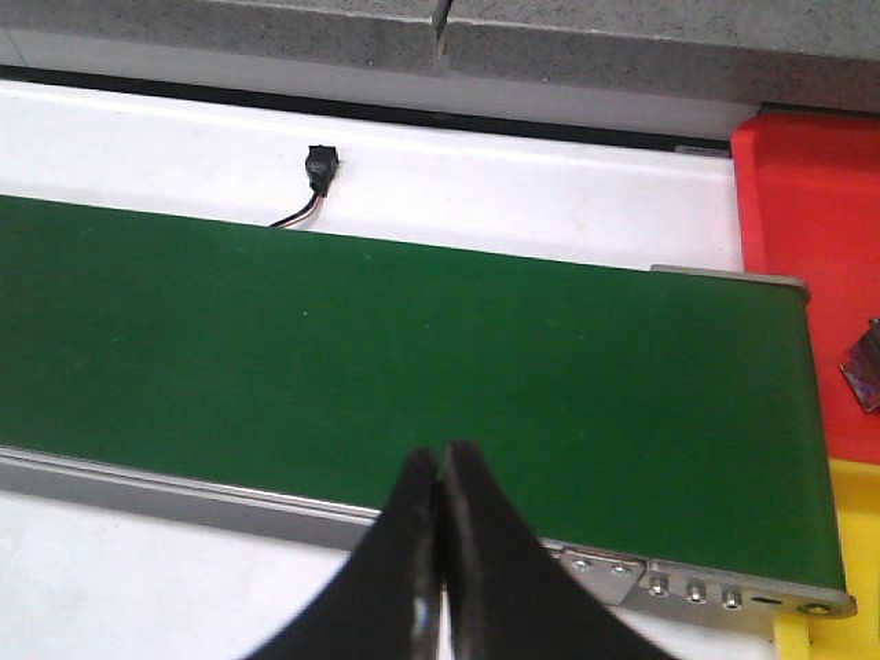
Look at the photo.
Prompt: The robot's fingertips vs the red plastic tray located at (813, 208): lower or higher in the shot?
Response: lower

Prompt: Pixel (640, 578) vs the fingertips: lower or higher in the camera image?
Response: lower

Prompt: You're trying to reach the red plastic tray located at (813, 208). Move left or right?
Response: right

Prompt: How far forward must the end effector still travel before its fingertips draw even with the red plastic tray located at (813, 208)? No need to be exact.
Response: 364 millimetres

